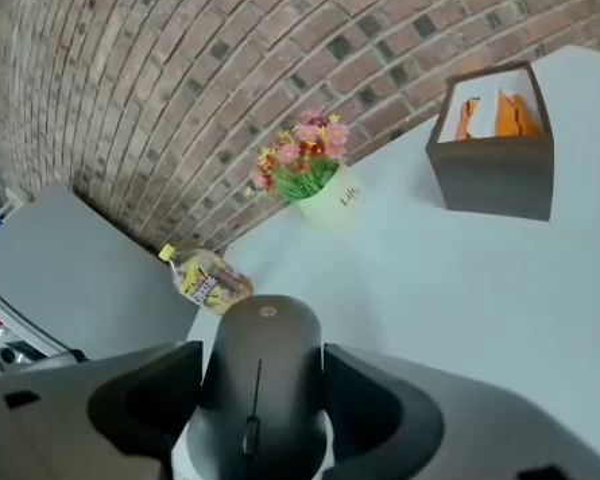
**In this picture, how far from the camera is the bottle in millimeters?**
Roughly 347 mm from the viewpoint.

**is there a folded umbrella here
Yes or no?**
No.

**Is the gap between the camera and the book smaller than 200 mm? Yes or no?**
I don't see a book.

**Please tell me whether the flowers or point (213, 151) is farther from the camera.**
Point (213, 151) is farther.

**How far from the camera would you say point (128, 301) is in millimeters?**
It's roughly 604 mm from the lens.

